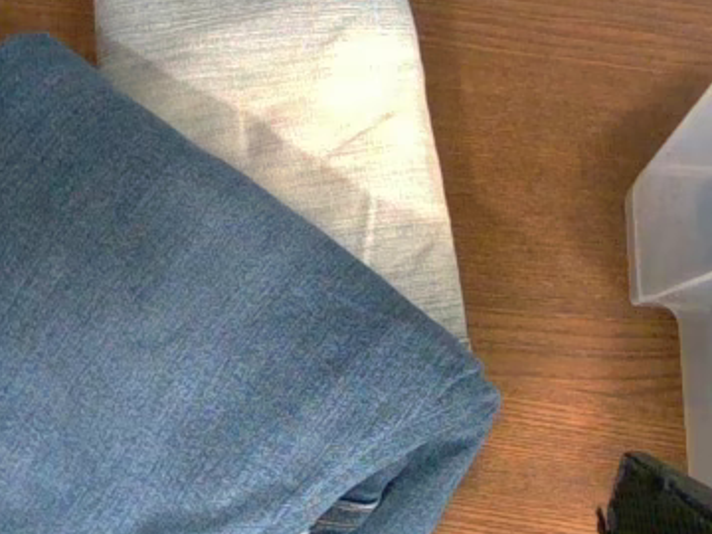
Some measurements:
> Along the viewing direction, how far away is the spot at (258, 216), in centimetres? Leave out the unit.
22.7
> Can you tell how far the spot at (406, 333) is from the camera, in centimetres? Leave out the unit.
21.0
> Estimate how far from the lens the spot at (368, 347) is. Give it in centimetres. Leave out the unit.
20.6
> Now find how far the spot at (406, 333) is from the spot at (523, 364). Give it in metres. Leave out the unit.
0.110
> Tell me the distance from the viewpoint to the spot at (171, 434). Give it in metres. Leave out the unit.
0.216
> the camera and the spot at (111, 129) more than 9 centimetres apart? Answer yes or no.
Yes.
